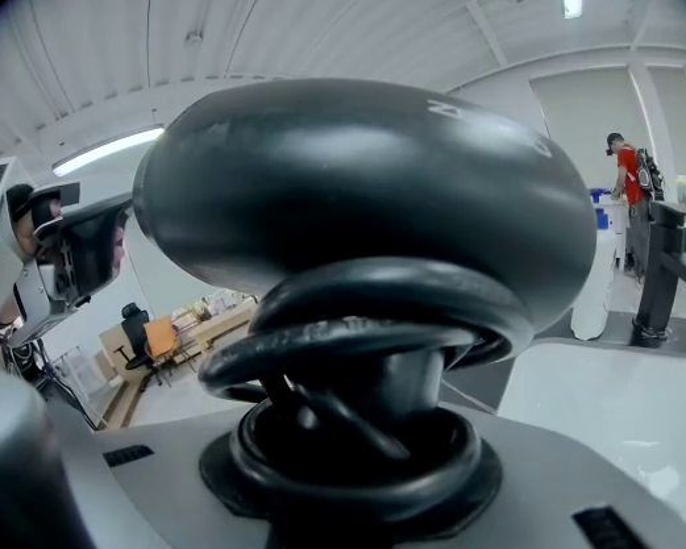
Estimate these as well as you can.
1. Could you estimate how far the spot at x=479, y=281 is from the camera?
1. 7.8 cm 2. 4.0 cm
1
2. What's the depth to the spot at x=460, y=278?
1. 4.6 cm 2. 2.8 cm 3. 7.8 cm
3
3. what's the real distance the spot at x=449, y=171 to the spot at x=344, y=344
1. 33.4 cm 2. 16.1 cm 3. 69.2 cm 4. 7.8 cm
4
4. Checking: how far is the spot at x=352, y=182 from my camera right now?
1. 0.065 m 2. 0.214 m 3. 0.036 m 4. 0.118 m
1
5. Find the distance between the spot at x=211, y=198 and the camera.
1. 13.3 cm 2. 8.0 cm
2
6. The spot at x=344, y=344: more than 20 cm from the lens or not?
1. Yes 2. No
2
